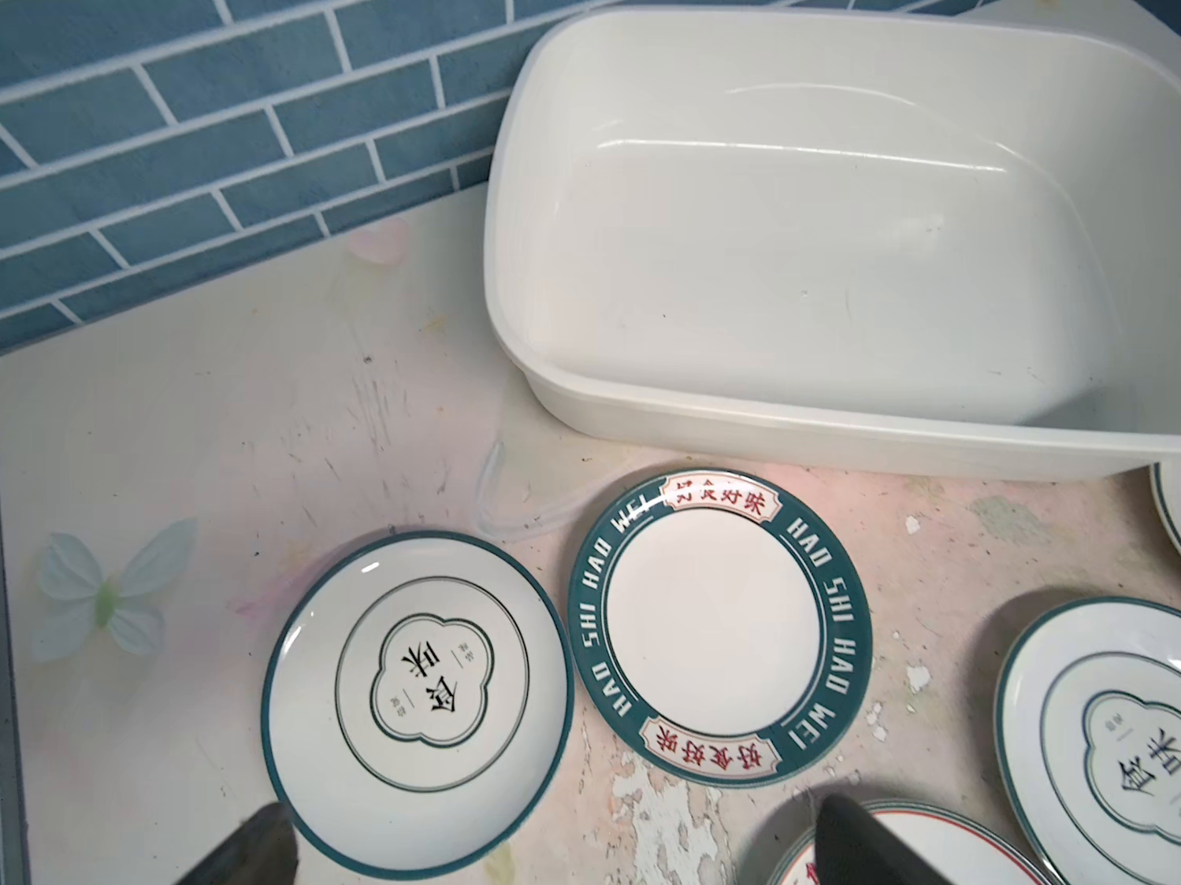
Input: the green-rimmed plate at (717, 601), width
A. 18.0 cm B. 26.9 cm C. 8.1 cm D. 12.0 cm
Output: A
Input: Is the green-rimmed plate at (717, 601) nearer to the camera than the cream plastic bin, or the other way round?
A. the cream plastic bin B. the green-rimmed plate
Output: B
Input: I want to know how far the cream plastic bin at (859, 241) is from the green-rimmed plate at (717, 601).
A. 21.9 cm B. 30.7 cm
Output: B
